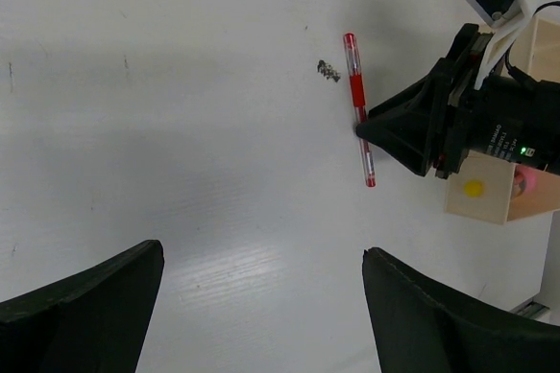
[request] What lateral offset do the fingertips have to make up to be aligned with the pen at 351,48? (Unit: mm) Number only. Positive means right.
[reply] 72
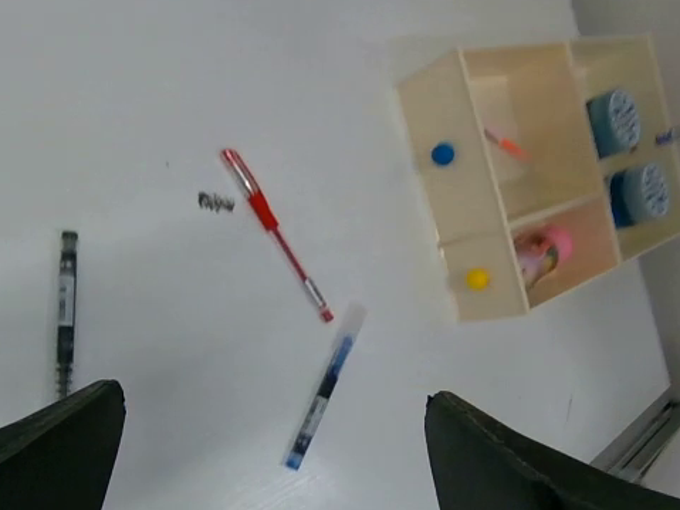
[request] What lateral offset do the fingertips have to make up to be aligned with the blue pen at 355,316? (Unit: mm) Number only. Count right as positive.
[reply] 55
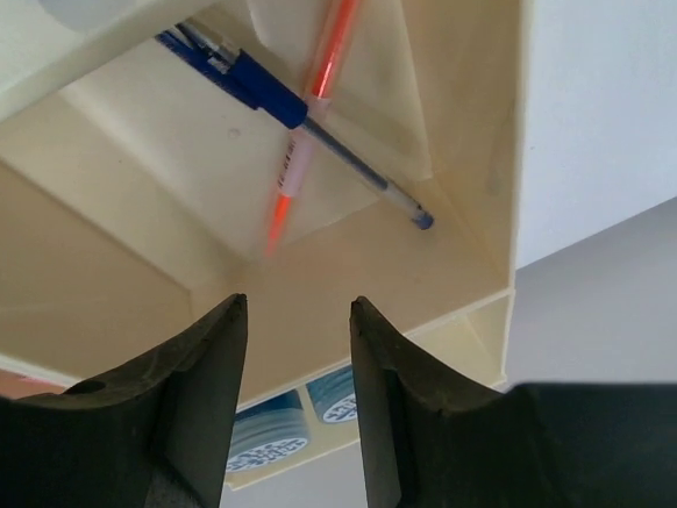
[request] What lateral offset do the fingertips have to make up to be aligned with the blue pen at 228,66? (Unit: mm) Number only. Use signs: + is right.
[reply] -22
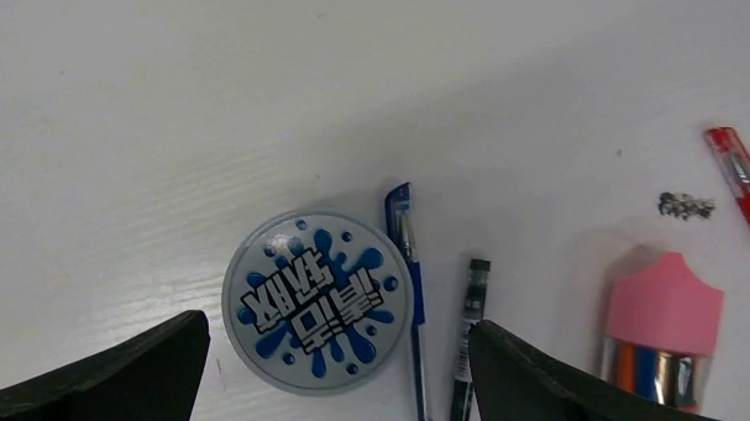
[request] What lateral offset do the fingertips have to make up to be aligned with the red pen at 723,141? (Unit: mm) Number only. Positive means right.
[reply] 178
